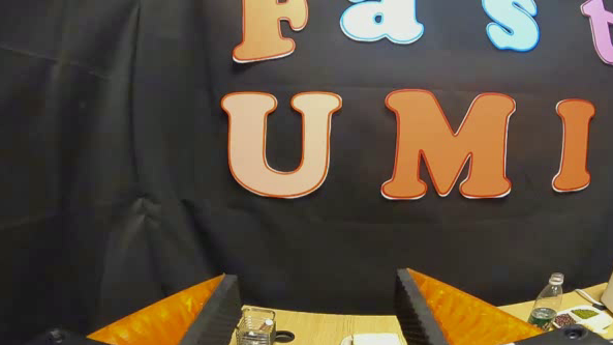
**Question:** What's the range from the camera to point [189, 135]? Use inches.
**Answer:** Depth: 35.0 inches.

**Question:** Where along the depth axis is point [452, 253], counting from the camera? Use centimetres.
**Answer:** Looks like 79.0 centimetres.

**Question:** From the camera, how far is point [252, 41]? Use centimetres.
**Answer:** Its depth is about 83.7 centimetres.

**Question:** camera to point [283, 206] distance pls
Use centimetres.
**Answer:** Looks like 85.0 centimetres.

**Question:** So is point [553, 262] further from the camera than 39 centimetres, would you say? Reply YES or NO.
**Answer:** YES

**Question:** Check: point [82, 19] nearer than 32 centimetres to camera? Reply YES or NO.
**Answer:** NO

